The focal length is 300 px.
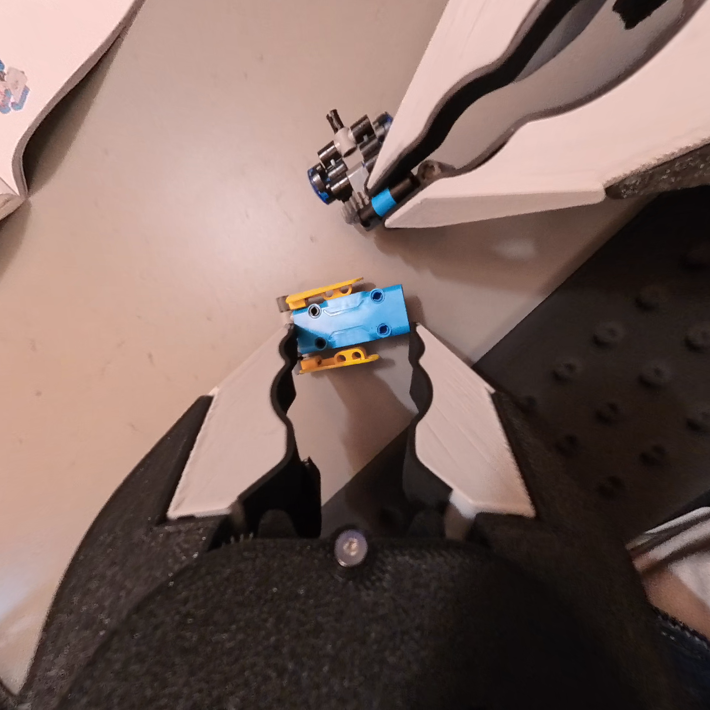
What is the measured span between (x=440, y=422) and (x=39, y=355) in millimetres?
256

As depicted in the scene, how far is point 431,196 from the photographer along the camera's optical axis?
0.296 ft

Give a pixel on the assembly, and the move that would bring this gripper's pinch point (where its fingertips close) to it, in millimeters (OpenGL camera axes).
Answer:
(338,161), offset (-7, 66, 29)

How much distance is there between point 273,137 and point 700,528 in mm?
336

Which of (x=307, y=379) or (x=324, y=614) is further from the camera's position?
(x=307, y=379)

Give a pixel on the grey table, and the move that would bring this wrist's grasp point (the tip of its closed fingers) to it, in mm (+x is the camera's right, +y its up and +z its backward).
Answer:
(172, 250), offset (-105, 46, -19)

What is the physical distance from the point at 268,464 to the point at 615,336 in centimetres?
14.7

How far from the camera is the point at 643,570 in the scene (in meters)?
0.178

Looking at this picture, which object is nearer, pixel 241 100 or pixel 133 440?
pixel 241 100

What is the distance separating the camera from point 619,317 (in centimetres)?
12.6

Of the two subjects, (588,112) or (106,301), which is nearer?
(588,112)

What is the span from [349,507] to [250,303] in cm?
12.5

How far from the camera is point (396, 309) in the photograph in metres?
0.138

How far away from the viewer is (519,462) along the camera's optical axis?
71 mm

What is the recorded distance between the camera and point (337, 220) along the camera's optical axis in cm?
15.7

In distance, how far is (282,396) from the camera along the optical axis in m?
0.099

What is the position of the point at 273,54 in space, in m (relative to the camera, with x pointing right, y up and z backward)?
(-0.041, 0.151, -0.150)

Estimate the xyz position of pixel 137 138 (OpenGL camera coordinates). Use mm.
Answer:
(-121, 120, -166)

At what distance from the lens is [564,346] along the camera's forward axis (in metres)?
0.132
